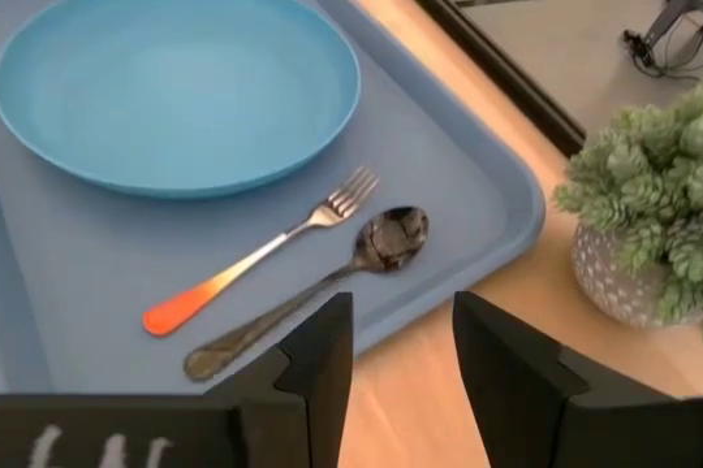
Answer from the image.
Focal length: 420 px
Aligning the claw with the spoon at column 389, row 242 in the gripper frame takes 0.007 meters to the right and 0.041 meters down.
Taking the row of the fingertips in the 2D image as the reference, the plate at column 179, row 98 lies above it.
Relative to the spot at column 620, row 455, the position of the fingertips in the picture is higher.
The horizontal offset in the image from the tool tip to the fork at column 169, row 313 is 0.117 meters to the left.
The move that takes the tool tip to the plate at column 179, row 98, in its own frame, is 0.155 meters to the left, 0.042 meters up and 0.250 meters forward.
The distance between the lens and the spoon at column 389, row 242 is 0.265 meters.
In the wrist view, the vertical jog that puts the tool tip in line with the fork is 0.067 meters down.
